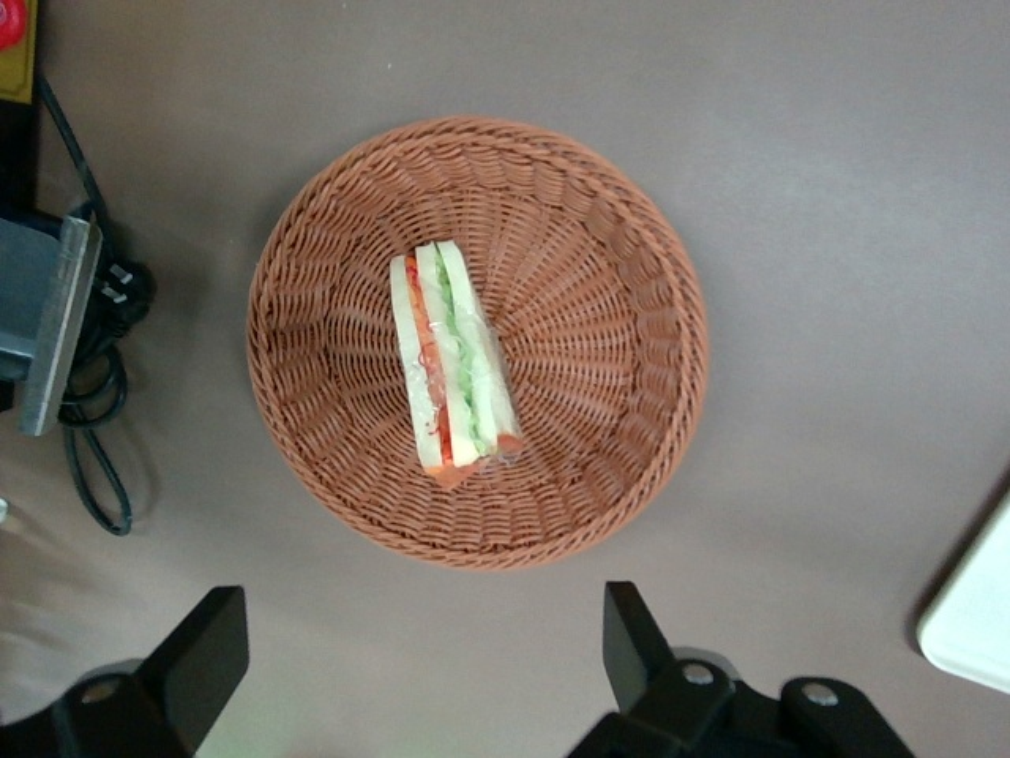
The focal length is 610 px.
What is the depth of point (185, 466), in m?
0.496
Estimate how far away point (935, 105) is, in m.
0.365
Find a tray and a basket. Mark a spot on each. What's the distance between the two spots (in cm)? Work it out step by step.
Tray: pixel (980, 624), depth ≈ 46.0 cm
Basket: pixel (617, 409), depth ≈ 43.5 cm
Difference in the image plane ≈ 32.3 cm
Depth difference = 46.0 − 43.5 = 2.5 cm
Straight-line distance = √(difference in the image plane² + depth difference²) = √(32.3² + 2.5²) = 32.4 cm
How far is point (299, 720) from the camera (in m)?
0.567
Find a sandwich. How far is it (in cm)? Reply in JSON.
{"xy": [452, 362], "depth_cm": 35.3}
